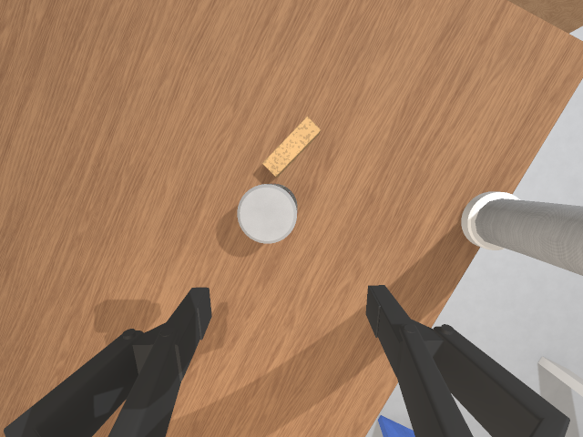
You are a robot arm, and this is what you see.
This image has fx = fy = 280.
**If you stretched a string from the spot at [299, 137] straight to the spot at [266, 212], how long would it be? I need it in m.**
Approx. 0.128 meters

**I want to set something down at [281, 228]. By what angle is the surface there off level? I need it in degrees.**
Approx. 0 degrees

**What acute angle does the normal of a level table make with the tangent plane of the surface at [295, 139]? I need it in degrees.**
Approx. 90 degrees

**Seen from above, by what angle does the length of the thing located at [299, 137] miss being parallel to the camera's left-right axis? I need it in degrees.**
Approx. 45 degrees

